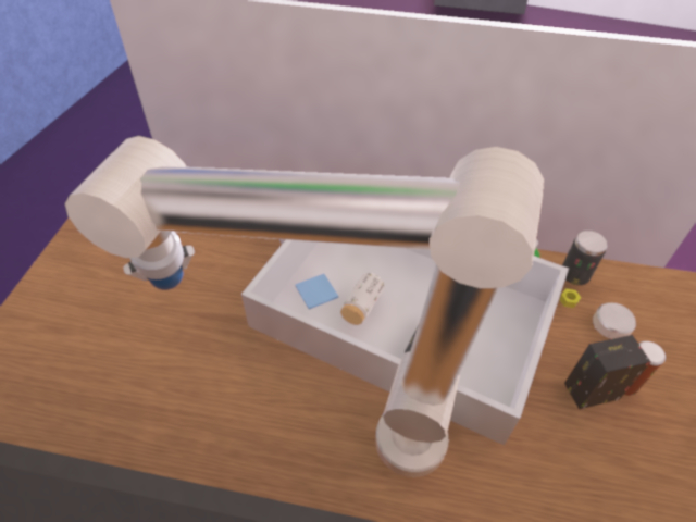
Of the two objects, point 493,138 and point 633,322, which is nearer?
point 633,322

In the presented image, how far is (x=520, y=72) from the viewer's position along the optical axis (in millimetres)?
1433

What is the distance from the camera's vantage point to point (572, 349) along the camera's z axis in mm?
1208

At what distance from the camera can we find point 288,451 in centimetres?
104.6

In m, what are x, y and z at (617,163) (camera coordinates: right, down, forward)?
(0.785, -0.284, 1.580)

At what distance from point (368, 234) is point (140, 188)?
0.910 feet

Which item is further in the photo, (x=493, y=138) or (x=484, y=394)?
(x=493, y=138)

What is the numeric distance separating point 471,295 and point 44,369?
969 millimetres

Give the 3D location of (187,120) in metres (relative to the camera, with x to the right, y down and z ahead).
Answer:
(-0.524, -0.460, 1.767)

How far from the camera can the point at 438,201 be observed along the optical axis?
565 millimetres

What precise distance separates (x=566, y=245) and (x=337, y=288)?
952 mm

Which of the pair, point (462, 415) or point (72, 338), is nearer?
point (462, 415)

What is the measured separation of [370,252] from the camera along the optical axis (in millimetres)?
1387

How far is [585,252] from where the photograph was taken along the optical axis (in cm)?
124.7

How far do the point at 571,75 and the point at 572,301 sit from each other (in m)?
0.599

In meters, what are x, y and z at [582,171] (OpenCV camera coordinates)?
(0.702, -0.269, 1.622)

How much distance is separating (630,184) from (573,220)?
205mm

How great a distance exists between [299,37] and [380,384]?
3.140 ft

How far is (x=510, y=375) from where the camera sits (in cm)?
115.9

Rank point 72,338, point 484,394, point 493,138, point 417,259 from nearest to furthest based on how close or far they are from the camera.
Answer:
point 484,394 < point 72,338 < point 417,259 < point 493,138

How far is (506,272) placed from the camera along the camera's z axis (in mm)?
562

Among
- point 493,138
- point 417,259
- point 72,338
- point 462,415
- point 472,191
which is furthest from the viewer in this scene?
point 493,138

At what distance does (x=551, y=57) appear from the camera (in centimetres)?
138.7
